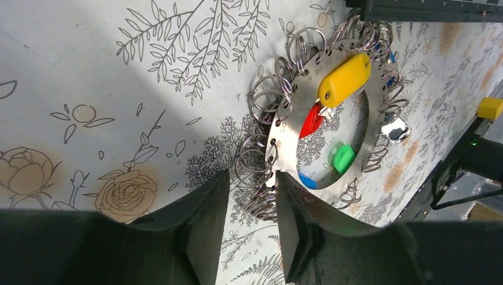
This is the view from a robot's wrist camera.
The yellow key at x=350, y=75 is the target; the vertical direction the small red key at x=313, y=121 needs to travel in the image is up.
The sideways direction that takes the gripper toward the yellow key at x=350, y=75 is right.
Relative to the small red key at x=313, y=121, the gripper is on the left.
